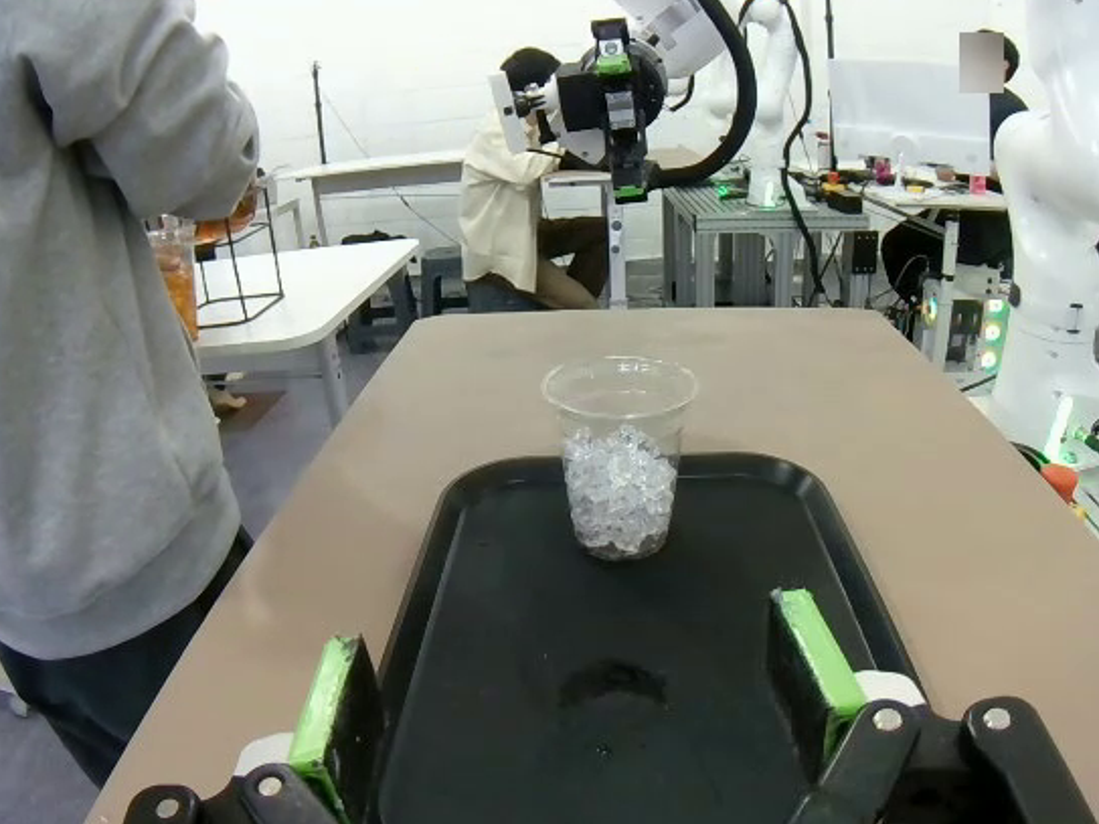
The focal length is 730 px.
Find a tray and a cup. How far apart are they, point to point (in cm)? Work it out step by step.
Tray: at (585, 719), depth ≈ 33.0 cm
Cup: at (632, 426), depth ≈ 38.9 cm
Gap across the image ≈ 14.2 cm
Depth gap = 38.9 − 33.0 = 5.9 cm
Distance = √(gap across the image² + depth gap²) = √(14.2² + 5.9²) = 15.4 cm
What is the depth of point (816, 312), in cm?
86.0
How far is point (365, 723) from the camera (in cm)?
12.6
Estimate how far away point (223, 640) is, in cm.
38.7
